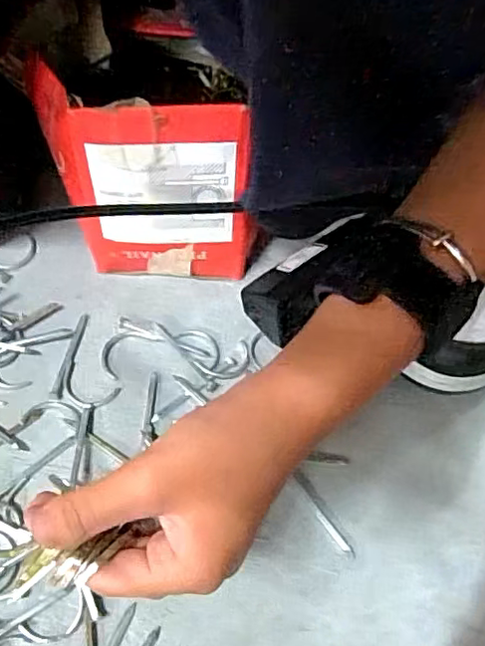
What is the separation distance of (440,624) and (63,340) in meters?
0.285

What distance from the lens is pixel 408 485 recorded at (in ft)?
1.142

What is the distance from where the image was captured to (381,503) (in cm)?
34.0

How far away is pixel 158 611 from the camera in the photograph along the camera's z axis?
11.70 inches

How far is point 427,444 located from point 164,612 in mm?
189

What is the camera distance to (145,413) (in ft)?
1.174

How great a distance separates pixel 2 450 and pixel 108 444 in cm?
6.6

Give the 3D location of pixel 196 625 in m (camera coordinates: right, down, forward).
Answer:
(-0.024, 0.166, 0.295)

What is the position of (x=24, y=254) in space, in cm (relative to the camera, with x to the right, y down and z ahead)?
(-16.2, -5.0, 42.4)

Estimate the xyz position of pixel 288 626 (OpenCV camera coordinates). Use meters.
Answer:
(0.026, 0.166, 0.299)

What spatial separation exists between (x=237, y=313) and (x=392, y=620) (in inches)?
8.49

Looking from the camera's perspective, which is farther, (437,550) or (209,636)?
(437,550)

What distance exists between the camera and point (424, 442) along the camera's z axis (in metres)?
0.364

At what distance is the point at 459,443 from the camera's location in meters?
0.366

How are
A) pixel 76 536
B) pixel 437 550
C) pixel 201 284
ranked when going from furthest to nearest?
pixel 201 284
pixel 437 550
pixel 76 536

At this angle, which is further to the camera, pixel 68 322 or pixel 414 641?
pixel 68 322

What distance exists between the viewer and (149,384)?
0.369 metres

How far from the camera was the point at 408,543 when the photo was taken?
328mm

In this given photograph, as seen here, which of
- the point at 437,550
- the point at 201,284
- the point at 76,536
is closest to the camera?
the point at 76,536

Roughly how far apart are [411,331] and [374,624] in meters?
0.174

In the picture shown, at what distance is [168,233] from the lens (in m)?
0.382

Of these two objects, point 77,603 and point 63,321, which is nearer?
point 77,603

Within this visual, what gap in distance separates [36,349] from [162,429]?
0.341 ft
